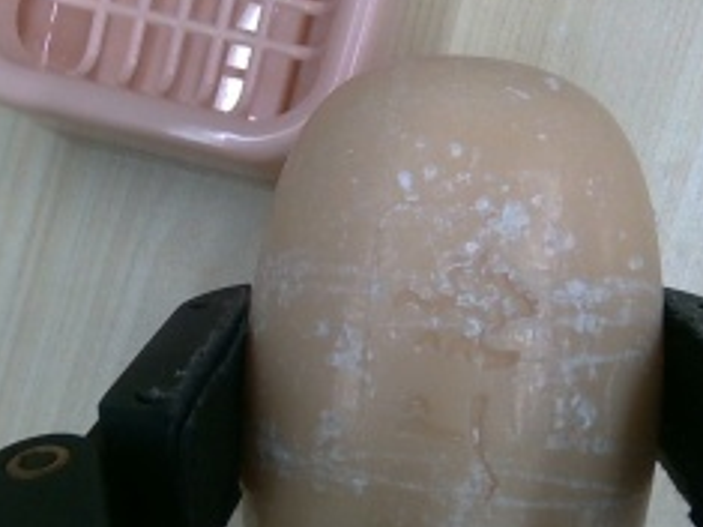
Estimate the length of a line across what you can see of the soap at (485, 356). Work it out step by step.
Physical size ≈ 5.1 cm
Edges: (253, 348), (660, 363)
Size in pixels = sqrt((660 - 253)^2 + (363 - 348)^2) = 407 px
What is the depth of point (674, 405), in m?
0.087
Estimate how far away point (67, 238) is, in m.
0.155
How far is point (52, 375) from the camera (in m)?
0.156
